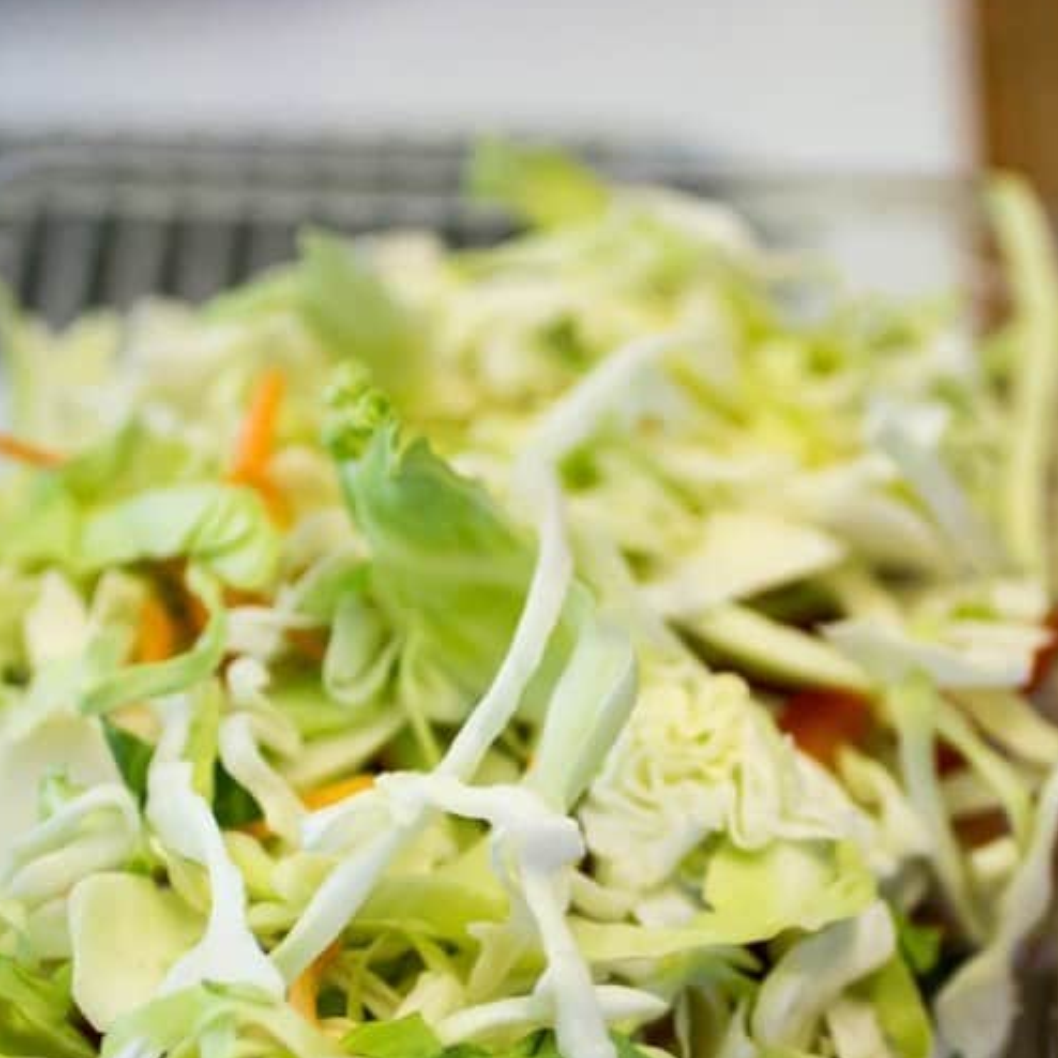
Operator: How wide does the shredded carrot located at (260, 444) measure, in centimetres?
Robot: 0.5
Operator: how far away is the shredded carrot located at (260, 444) from the camera in this shot
(in centimetres)
Robot: 55.1
